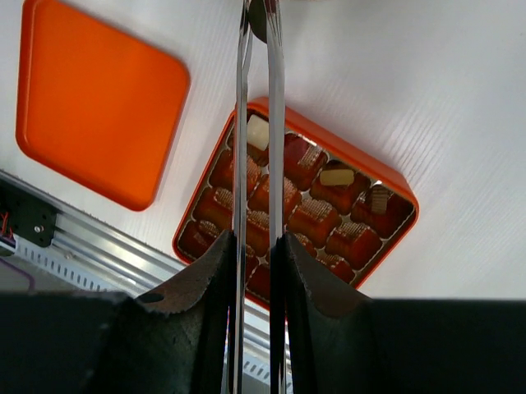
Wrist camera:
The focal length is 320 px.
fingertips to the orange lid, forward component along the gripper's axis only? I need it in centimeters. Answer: Close to 22.4 cm.
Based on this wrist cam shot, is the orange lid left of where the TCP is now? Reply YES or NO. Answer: YES.
